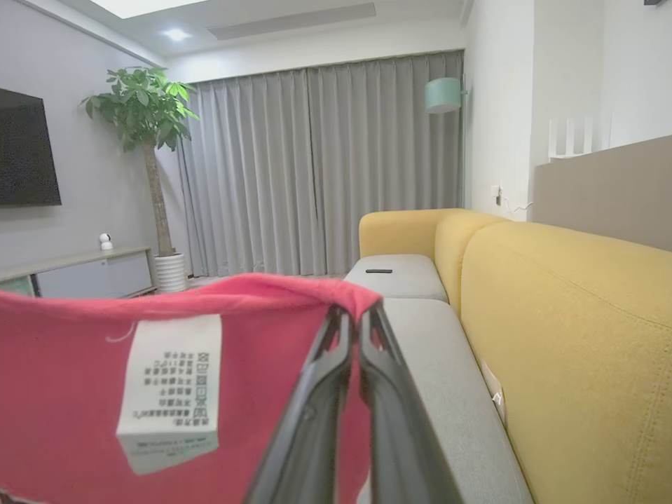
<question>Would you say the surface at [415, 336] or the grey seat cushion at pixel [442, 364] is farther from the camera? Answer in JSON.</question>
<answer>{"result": "surface at [415, 336]"}</answer>
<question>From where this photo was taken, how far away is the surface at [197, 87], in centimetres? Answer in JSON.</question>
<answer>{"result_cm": 380.9}</answer>
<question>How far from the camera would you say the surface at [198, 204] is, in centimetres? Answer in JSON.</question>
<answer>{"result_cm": 399.5}</answer>
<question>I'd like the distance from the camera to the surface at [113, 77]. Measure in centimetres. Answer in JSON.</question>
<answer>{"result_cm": 300.1}</answer>
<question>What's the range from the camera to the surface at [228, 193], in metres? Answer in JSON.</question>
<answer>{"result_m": 3.905}</answer>
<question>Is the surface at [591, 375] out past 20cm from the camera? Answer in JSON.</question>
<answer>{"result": true}</answer>
